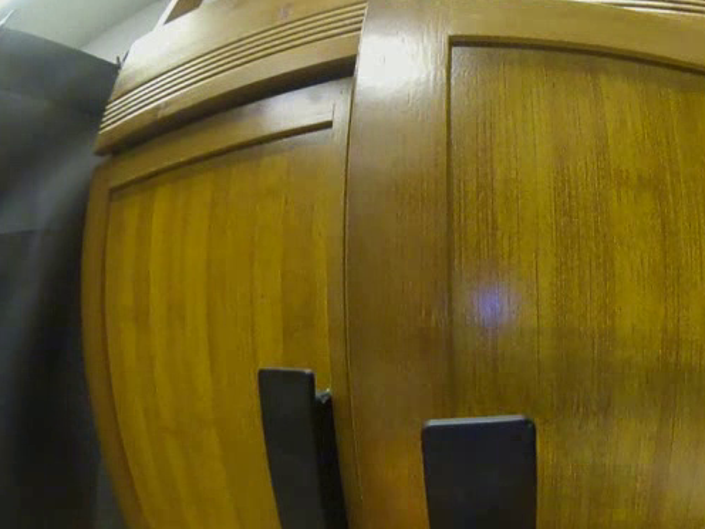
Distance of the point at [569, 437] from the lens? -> 14.3 centimeters or so.
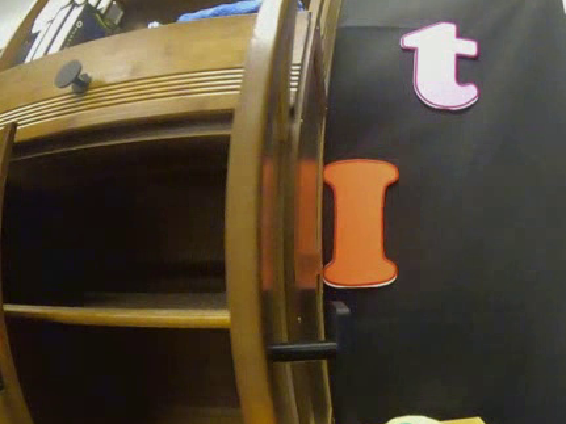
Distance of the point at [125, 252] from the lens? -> 84.8 centimeters or so.
